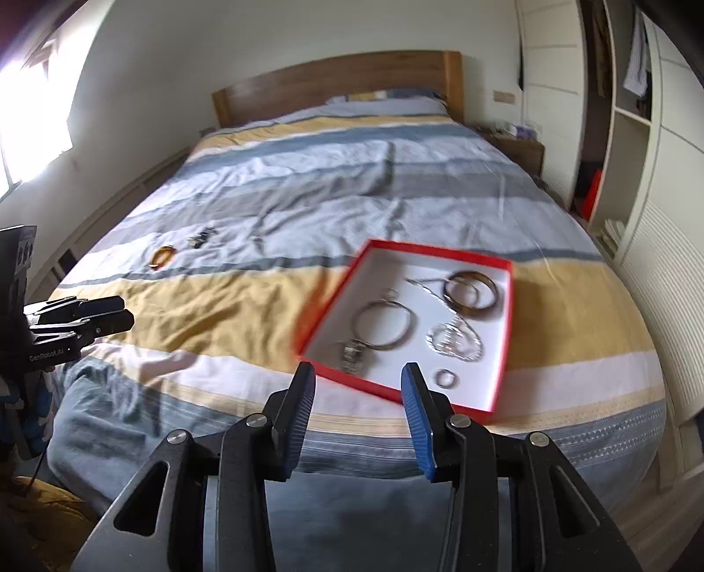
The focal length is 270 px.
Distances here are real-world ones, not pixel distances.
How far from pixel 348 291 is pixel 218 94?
224.4cm

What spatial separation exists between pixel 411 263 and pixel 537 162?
5.539 ft

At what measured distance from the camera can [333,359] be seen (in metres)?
0.302

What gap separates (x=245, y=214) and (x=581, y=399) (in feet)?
2.356

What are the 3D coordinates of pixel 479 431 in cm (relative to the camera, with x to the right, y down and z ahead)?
(3.6, 3.9, 6.8)

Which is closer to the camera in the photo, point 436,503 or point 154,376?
point 436,503

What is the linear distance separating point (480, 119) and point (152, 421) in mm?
2270

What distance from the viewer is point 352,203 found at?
0.521 meters

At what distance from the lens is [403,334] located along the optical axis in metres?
0.310

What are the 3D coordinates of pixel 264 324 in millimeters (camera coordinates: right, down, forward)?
(-124, 32, 345)

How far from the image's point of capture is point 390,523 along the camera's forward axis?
0.158m

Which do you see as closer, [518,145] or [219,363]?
[219,363]

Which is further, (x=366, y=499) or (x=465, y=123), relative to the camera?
(x=465, y=123)

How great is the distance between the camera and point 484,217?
1.437ft

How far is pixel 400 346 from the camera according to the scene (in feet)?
0.985

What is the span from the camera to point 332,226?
0.481 m

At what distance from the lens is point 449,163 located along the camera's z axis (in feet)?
2.148
